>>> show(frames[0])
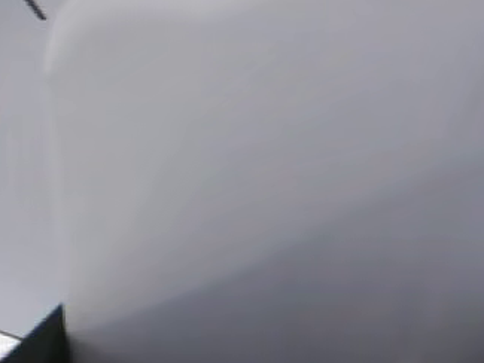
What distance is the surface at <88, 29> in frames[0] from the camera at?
About 3.7 in
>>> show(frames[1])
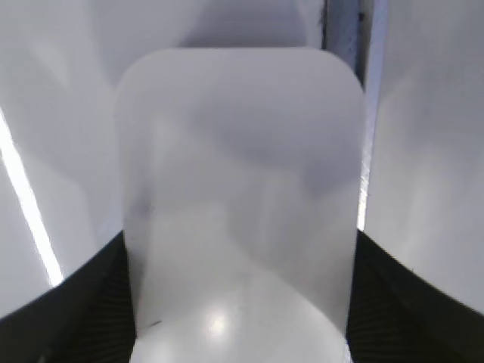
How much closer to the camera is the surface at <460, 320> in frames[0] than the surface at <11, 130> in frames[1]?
1.2 in
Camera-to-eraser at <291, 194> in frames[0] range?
About 3.8 in
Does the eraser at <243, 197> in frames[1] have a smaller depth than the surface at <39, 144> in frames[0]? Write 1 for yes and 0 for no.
1
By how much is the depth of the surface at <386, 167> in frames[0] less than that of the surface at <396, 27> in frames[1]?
0.9 in
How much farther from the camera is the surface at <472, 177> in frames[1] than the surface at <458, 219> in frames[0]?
1.9 in
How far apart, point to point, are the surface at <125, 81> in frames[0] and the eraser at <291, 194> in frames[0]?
About 1.0 in
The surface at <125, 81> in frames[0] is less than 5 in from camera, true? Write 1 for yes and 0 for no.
1
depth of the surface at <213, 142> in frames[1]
About 3.7 in
